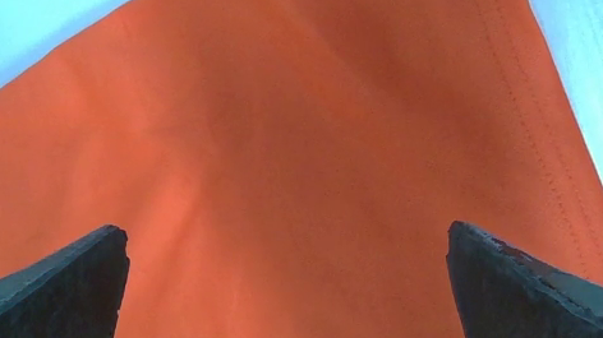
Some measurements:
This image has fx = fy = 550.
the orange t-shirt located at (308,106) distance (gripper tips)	104 millimeters
